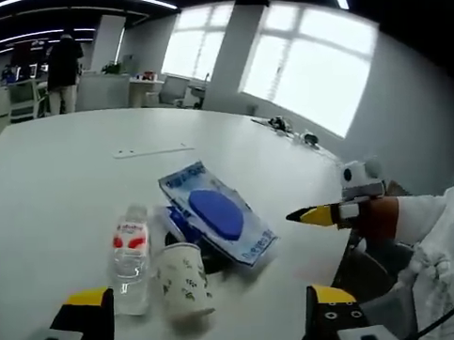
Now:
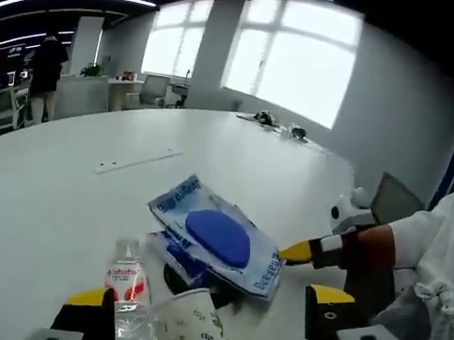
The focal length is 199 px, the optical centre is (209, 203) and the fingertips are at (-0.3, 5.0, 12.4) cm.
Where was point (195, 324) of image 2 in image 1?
[181, 271]
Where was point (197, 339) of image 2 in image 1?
[182, 284]
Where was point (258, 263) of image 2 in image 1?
[249, 238]
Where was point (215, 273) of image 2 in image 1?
[209, 241]
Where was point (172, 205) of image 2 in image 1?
[179, 184]
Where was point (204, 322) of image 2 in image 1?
[190, 270]
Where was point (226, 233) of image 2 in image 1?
[222, 210]
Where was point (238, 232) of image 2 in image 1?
[233, 210]
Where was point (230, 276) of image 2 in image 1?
[222, 245]
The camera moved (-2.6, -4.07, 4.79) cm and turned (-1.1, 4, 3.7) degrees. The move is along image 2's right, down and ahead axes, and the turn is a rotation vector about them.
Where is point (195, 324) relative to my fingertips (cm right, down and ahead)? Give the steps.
Match in image 1: (181, 271)
Lens distortion: too large to triangulate
Estimated depth: about 16.1 cm
Right of the camera: about -1.4 cm
Down from the camera: about 11.4 cm
From the fingertips = (right, down, depth) - fingertips = (-1.4, 11.4, 16.1) - (-0.3, 5.0, 12.4) = (-1.1, 6.4, 3.7) cm
If I closed now, would that point be between the fingertips? no
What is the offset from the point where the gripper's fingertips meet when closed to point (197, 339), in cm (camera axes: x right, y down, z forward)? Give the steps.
Match in image 1: (182, 284)
Lens distortion: too large to triangulate
Estimated depth: about 15.2 cm
Right of the camera: about -1.1 cm
Down from the camera: about 12.6 cm
From the fingertips = (right, down, depth) - fingertips = (-1.1, 12.6, 15.2) - (-0.3, 5.0, 12.4) = (-0.8, 7.6, 2.8) cm
If I closed now, would that point be between the fingertips? no
